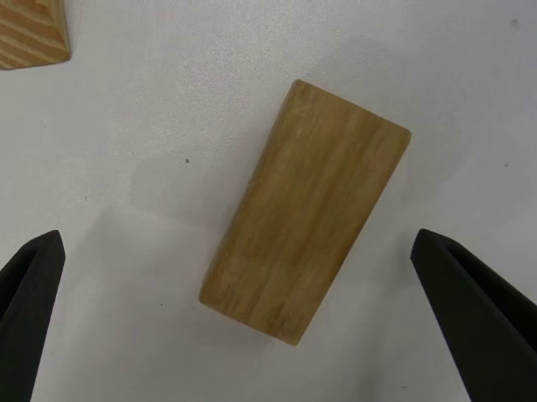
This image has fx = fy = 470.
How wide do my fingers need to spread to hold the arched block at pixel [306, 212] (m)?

0.029

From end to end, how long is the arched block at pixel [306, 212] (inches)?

2.3

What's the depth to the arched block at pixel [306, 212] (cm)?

11.2

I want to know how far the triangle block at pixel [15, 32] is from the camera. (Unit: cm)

12.9

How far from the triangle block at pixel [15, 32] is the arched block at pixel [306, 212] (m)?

0.095

